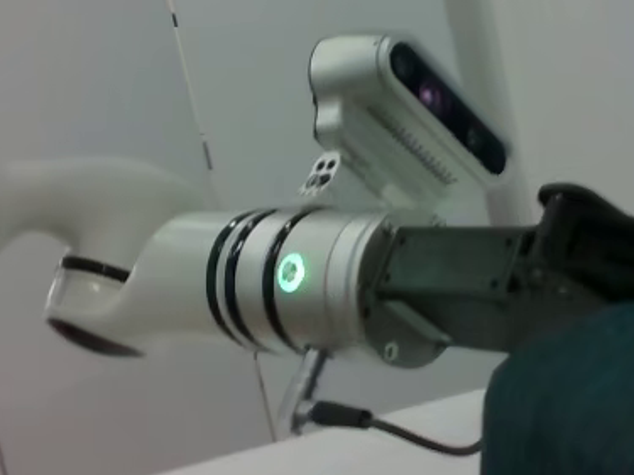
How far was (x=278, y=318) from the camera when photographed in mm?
381

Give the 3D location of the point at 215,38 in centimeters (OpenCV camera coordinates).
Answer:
(-14.3, -28.3, 145.8)

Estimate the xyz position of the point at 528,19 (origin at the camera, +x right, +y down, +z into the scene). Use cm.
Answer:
(25.7, -26.6, 123.2)

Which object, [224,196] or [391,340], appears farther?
[224,196]

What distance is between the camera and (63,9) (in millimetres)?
1474

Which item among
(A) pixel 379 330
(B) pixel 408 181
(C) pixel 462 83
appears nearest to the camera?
(A) pixel 379 330

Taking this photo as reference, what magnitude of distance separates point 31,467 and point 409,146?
4.129 ft

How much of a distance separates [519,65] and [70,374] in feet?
2.556

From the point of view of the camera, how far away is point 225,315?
40.3cm

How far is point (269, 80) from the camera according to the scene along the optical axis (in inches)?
57.44

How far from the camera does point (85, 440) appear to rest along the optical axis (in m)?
1.532

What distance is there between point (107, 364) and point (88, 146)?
1.045ft

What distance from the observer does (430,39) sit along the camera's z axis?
143.5cm

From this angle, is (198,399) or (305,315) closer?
(305,315)

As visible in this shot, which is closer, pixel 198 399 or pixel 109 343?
pixel 109 343

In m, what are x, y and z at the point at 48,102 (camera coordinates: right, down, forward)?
(-0.383, -0.194, 1.491)

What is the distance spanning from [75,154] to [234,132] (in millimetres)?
231

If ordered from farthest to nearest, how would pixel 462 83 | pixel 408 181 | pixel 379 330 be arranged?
pixel 462 83 > pixel 408 181 > pixel 379 330

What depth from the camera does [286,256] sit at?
1.235 feet

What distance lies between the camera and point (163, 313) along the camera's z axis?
431 millimetres

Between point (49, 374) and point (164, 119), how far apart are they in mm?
406

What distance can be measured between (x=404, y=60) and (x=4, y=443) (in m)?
1.279

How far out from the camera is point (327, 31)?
1444 mm
